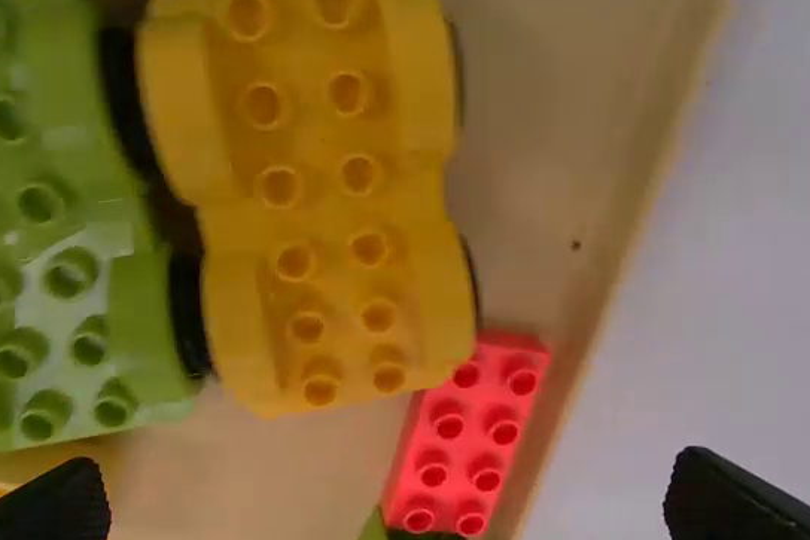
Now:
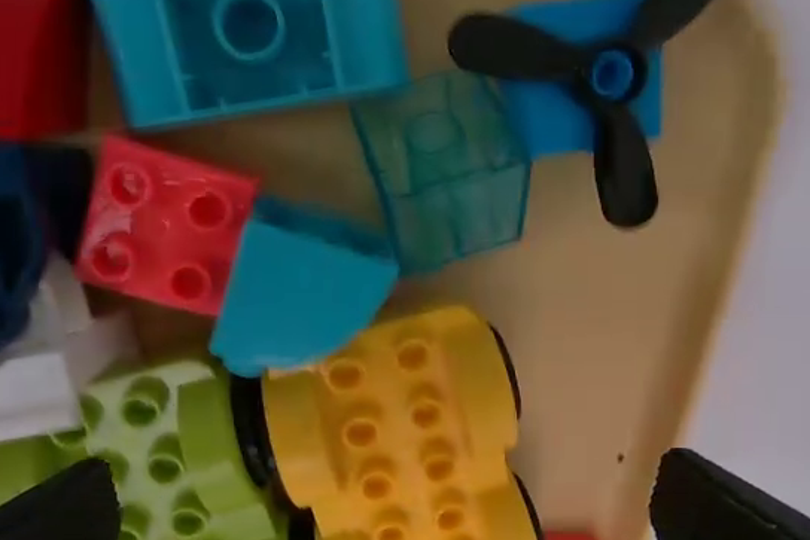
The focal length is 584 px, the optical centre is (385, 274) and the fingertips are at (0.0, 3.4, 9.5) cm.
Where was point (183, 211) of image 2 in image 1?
out of view
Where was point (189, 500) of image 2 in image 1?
[42, 170]
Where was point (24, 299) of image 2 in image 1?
out of view
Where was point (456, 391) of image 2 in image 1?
[387, 70]
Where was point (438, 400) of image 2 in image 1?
[364, 77]
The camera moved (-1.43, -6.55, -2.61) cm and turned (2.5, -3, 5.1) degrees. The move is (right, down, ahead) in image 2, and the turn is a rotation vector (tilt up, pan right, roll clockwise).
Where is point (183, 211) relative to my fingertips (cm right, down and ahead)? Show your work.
Match in image 1: out of view, so can't triangulate
Estimated depth ≈ 12.5 cm
Right of the camera = (x - centre x) · depth / focal length = (183 - 385) · 12.5 / 584 = -4.3 cm
Down from the camera = (y - centre y) · depth / focal length = (211 - 274) · 12.5 / 584 = -1.3 cm
From the fingertips = (right, down, depth) - fingertips = (-4.3, -1.3, 12.5) - (0.0, 3.4, 9.5) = (-4.3, -4.7, 3.0) cm
Between the fingers? no
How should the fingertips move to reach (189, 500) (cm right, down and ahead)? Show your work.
Match in image 1: (42, 170)
Lens distortion: small
With the camera's turn undone = (42, 170) rotated by (-2.5, 3, -5.1) degrees = (77, 227)
Parallax in y = 227 - 500 = -273 px
Pixels from centre = 227 - 274 = -47 px
Depth = (focal length · move down - pixels from centre · move ahead) / parallax = (584 · (-6.55) - (-47) · (-2.61)) / (-273) = (-3825.2 - 122.67) / (-273) = -3947.87 / (-273) = 14.5 cm
Right of the camera = (x - centre x) · depth / focal length = (189 - 385) · 14.5 / 584 = -4.9 cm
Down from the camera = (y - centre y) · depth / focal length = (500 - 274) · 14.5 / 584 = 5.6 cm
From the fingertips = (right, down, depth) - fingertips = (-4.9, 5.6, 14.5) - (0.0, 3.4, 9.5) = (-4.9, 2.2, 5.0) cm
Between the fingers? no
